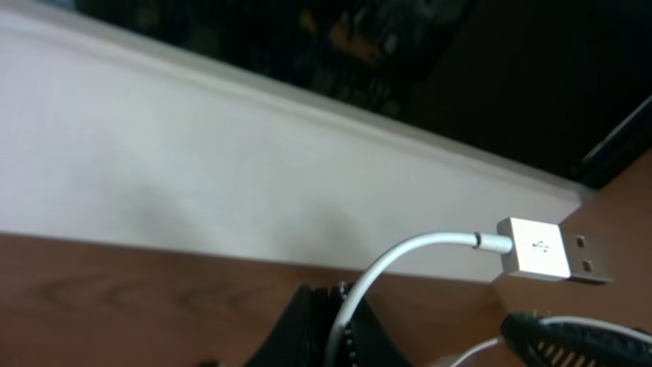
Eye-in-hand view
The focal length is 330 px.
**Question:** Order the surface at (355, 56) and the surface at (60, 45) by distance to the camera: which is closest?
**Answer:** surface at (60, 45)

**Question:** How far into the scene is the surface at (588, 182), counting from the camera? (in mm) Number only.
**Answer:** 854

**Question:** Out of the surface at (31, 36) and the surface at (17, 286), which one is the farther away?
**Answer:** surface at (17, 286)

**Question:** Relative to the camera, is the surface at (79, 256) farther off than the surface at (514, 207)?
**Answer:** No

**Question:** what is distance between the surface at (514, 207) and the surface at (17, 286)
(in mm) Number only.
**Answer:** 975

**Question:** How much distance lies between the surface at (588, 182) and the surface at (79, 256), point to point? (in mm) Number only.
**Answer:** 1150

